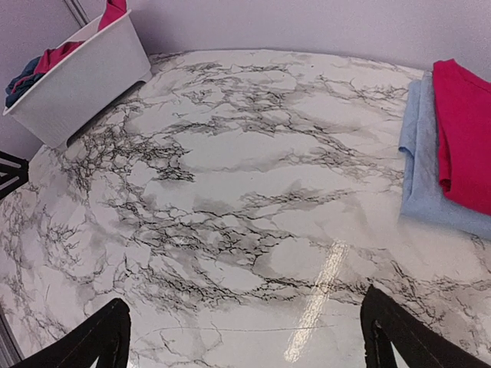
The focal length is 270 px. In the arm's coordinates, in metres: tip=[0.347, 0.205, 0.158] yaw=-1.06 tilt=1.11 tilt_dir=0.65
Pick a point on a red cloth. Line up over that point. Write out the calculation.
Red cloth: at (462, 95)
Spot straight below the gripper: (287, 334)
Offset right in the image ~ 0.252 m
Offset up in the image ~ 0.200 m
Image right, in the arm's axes = (cos(yaw), sin(yaw)) = (cos(-1.06), sin(-1.06)) = (0.489, -0.872)
Image up, in the arm's axes = (-sin(yaw), cos(yaw)) = (0.872, 0.489)
Move = offset right * image right + offset up * image up = 0.252 * (0.489, -0.872) + 0.200 * (0.872, 0.489) = (0.298, -0.122) m
Goal = tip + move = (0.347, 0.205) + (0.298, -0.122) = (0.645, 0.083) m
Distance to move = sqrt(0.298**2 + (-0.122)**2) = 0.322 m
Lined up before the move (within 0.02 m)? 0.322 >= 0.02, so no
